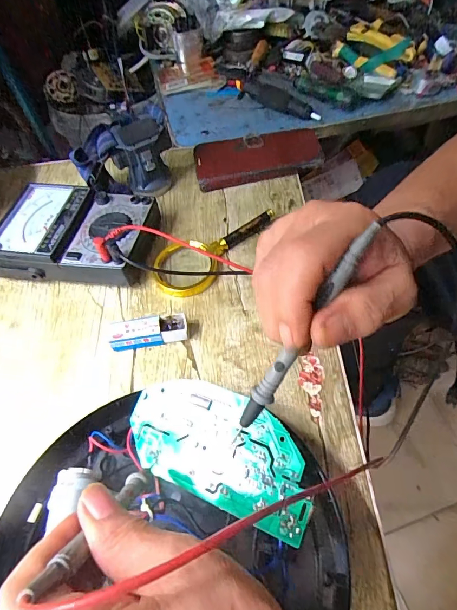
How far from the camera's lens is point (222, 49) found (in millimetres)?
693

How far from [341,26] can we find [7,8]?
2.143 ft

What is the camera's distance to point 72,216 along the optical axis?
41.7cm

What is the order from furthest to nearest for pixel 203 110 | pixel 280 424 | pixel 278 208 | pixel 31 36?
pixel 31 36 → pixel 203 110 → pixel 278 208 → pixel 280 424

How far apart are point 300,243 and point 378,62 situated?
0.59 metres

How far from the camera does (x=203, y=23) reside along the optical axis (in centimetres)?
63.7

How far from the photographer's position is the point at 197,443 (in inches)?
10.87

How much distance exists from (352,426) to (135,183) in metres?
0.37

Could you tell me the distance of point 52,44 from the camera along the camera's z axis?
0.83 meters

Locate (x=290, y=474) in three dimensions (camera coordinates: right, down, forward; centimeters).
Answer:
(4.0, 11.1, 24.9)

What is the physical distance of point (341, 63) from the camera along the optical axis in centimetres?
65.2

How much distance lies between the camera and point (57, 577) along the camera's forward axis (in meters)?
0.14

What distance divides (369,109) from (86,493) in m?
0.63

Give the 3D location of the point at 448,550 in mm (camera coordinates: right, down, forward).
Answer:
(376, 420, 654)

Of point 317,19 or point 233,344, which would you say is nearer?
point 233,344

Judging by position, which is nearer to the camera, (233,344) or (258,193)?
(233,344)

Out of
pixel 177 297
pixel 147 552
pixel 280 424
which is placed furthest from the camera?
pixel 177 297

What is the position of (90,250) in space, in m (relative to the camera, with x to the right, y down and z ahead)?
(-0.144, -0.057, 0.398)

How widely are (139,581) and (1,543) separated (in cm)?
19.9

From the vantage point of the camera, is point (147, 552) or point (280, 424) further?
point (280, 424)

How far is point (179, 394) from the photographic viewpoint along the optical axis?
0.962 feet

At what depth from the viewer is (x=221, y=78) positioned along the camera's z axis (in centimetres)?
65.9

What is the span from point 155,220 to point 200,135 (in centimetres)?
21.8
